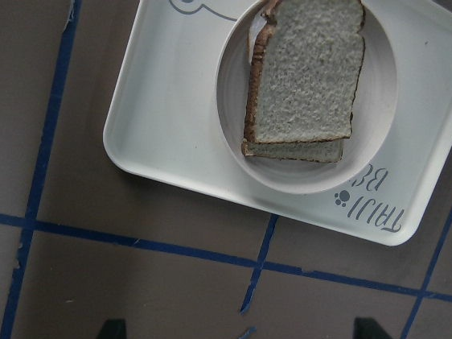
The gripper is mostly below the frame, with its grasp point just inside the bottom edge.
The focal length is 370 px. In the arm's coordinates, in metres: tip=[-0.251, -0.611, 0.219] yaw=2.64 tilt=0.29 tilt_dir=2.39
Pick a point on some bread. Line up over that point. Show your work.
Bread: at (307, 55)
Spot straight below the gripper: (159, 213)
Gap right in the picture ≈ 0.126 m
Gap up in the picture ≈ 0.143 m
Picture right, in the arm's axes = (cos(yaw), sin(yaw)) = (cos(2.64), sin(2.64)) = (-0.877, 0.481)
Picture up, in the arm's axes = (-sin(yaw), cos(yaw)) = (-0.481, -0.877)
Move = gap right × picture right + gap up × picture up = 0.126 × (-0.877, 0.481) + 0.143 × (-0.481, -0.877) = (-0.179, -0.065) m
New position = tip + move = (-0.251, -0.611) + (-0.179, -0.065) = (-0.430, -0.676) m
Distance to move = √((-0.179)² + (-0.065)²) = 0.190 m
Lined up already (within 0.02 m)? 0.190 ≥ 0.02, so no
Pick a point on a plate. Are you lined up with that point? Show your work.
Plate: at (289, 176)
Spot straight below the gripper: (159, 213)
Gap right in the picture ≈ 0.137 m
Gap up in the picture ≈ 0.032 m
Picture right, in the arm's axes = (cos(yaw), sin(yaw)) = (cos(2.64), sin(2.64)) = (-0.877, 0.481)
Picture up, in the arm's axes = (-sin(yaw), cos(yaw)) = (-0.481, -0.877)
Move = gap right × picture right + gap up × picture up = 0.137 × (-0.877, 0.481) + 0.032 × (-0.481, -0.877) = (-0.136, 0.038) m
New position = tip + move = (-0.251, -0.611) + (-0.136, 0.038) = (-0.387, -0.573) m
Distance to move = √((-0.136)² + 0.038²) = 0.141 m
Lined up (within 0.02 m)? 0.141 ≥ 0.02, so no
